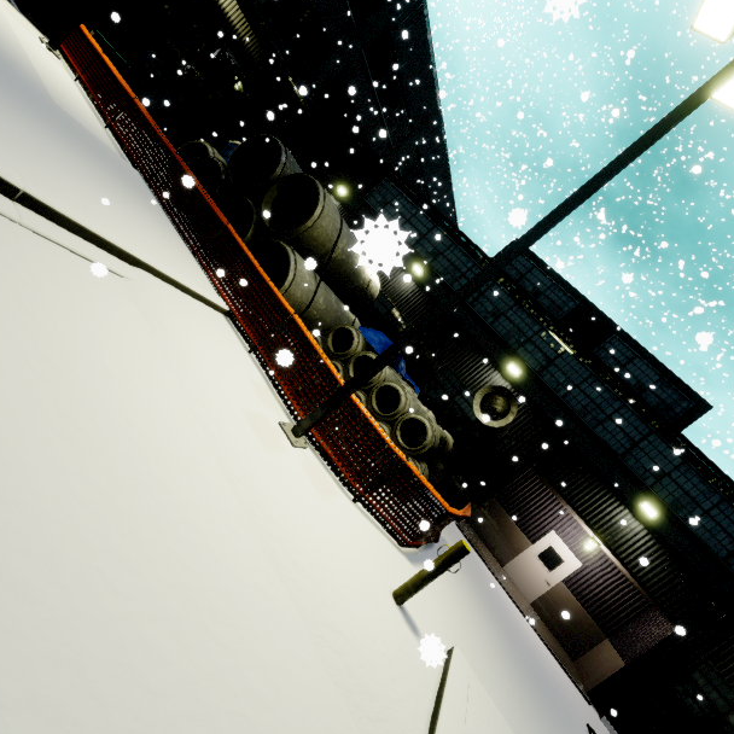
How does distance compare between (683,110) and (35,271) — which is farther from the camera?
(683,110)

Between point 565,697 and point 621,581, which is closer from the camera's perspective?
point 565,697

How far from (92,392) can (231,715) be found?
2872mm

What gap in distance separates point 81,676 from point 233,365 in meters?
5.01

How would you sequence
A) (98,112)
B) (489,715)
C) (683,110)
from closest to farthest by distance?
1. (489,715)
2. (683,110)
3. (98,112)

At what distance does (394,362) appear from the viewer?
12331 mm

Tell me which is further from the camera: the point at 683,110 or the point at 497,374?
the point at 497,374

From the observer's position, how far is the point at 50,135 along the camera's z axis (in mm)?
6678

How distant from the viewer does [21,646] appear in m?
1.99

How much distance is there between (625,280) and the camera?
12.6ft

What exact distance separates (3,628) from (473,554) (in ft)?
42.6

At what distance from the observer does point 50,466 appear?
2784mm

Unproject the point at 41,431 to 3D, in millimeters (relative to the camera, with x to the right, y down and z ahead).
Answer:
(-2448, 485, 2925)

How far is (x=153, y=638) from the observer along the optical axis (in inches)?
101

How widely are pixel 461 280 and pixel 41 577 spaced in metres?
16.1

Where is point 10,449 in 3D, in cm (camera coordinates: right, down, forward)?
(-242, 56, 264)

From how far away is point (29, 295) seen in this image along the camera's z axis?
3.88 meters

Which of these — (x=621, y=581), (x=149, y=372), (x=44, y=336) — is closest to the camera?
(x=44, y=336)

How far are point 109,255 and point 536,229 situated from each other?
6.62m

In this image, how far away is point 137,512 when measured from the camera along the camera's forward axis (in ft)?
10.3

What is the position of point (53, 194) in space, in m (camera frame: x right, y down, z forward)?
(-4.15, -2.29, 5.17)

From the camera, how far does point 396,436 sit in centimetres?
974

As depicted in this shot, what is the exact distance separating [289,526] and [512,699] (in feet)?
18.5
